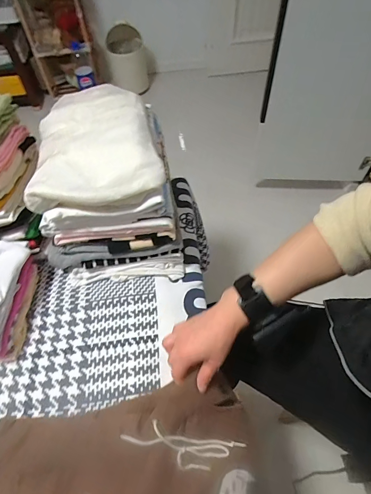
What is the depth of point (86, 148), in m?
0.465
